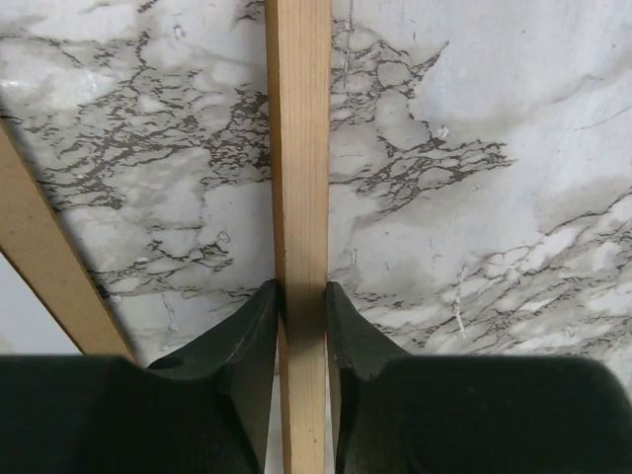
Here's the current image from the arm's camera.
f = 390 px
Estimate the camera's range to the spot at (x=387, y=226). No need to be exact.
16 centimetres
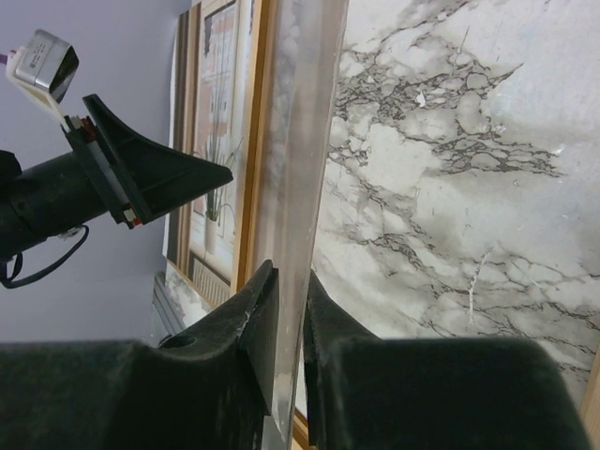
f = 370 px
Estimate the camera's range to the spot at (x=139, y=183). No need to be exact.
27 centimetres
